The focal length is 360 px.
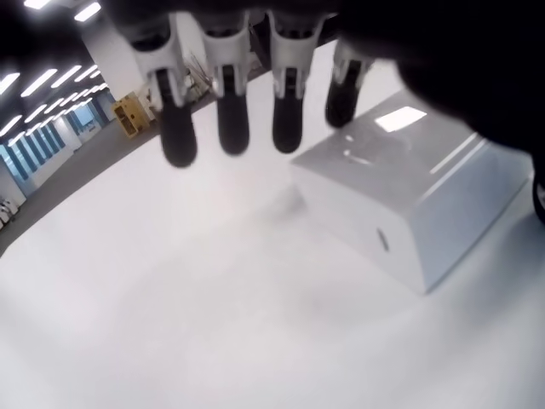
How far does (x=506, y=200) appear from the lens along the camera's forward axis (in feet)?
0.240

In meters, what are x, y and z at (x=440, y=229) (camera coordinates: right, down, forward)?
(0.033, 0.005, 0.063)

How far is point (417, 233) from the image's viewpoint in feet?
0.198

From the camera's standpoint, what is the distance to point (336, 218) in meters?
0.089

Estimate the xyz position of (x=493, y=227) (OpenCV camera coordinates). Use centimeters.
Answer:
(5.4, 0.5, 7.2)

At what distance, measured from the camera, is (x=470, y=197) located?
6.5cm

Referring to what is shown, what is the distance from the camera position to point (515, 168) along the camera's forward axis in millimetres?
72

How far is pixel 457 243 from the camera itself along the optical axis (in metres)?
0.067

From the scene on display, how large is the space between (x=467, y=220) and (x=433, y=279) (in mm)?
15

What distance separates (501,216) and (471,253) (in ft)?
0.048

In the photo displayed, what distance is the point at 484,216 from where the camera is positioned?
0.229 ft

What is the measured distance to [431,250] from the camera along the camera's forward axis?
64 mm

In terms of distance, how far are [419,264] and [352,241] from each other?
1.05 inches
